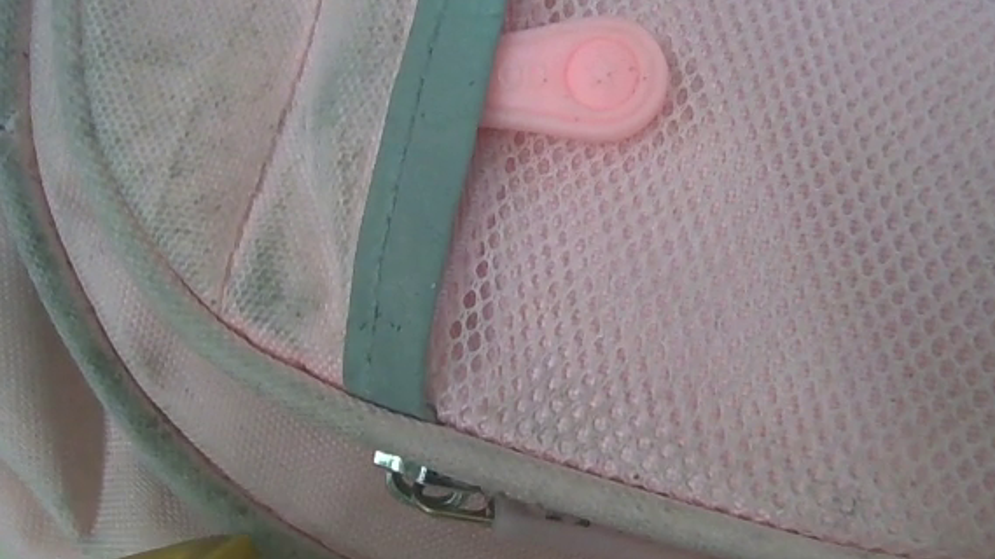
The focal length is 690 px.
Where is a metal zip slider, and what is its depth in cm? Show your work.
Location: (410, 489)
Edges: (387, 475), (491, 515)
Apparent size = √((491 - 387)² + (515 - 475)²) = 111 px
True size ≈ 1.6 cm
Depth = focal length × true size / apparent size = 690 × 1.6 / 111 = 9.9 cm
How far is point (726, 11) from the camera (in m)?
0.085
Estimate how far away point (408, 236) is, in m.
0.089
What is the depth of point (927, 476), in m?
0.080
